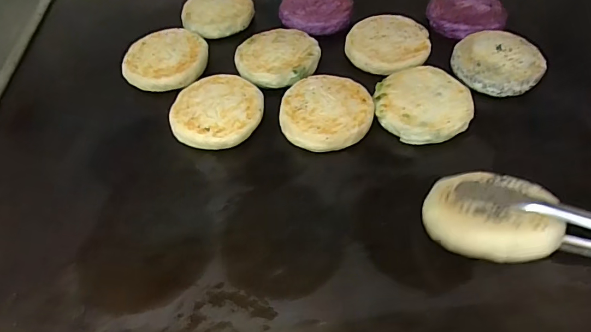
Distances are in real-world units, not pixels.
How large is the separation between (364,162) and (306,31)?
10.74 inches

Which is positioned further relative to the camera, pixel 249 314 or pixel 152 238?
pixel 152 238

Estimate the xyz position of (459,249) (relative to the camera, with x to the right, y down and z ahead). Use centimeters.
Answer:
(15.1, 7.7, 38.3)

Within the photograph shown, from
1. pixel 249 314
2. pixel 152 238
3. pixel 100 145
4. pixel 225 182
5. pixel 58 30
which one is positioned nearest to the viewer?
pixel 249 314

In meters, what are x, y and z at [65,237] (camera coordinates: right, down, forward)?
(-0.250, 0.077, 0.452)

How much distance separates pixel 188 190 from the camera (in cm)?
49.4

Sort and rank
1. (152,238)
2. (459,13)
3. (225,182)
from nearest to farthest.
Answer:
(152,238), (225,182), (459,13)

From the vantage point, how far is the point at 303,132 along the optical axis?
50.2 cm

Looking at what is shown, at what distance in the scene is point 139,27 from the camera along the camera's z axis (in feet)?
2.331

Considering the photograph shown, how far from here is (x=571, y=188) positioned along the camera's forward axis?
1.561 ft

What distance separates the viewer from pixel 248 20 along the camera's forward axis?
27.35 inches

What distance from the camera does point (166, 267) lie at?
424 millimetres

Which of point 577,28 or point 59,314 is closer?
point 59,314

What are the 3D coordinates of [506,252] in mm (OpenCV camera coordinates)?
(185, 76, 364)

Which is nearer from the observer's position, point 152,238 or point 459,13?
point 152,238

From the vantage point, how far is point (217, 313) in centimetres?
39.5

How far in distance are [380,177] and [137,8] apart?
55.4 centimetres

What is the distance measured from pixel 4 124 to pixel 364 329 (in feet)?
1.807

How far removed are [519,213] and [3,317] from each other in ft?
1.622

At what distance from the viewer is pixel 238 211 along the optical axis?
0.464m

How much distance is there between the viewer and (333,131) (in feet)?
1.642

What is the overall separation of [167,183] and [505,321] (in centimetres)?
38.6

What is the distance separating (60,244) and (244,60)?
0.336 m
